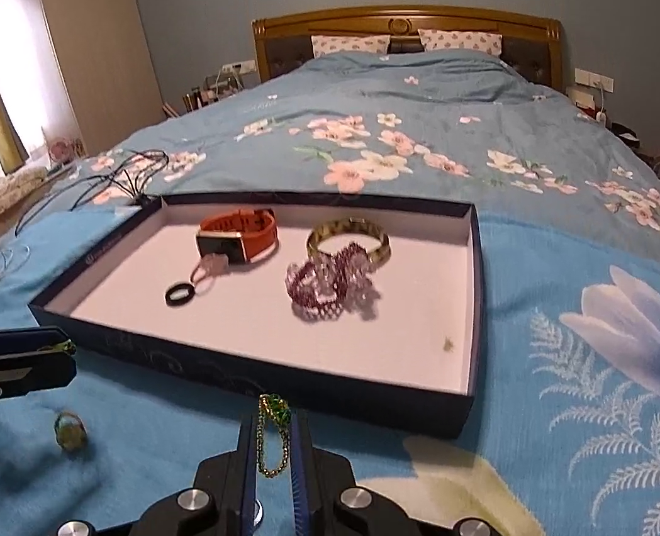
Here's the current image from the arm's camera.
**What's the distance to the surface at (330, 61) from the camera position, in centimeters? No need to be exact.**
181 cm.

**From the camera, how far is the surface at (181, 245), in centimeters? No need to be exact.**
33 cm.

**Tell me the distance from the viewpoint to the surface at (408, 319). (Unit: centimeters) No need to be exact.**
23 cm.

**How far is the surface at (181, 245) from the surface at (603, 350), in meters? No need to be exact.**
0.34 m.

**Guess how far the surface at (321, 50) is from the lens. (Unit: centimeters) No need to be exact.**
194 cm.

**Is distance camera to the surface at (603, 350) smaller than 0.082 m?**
Nope.

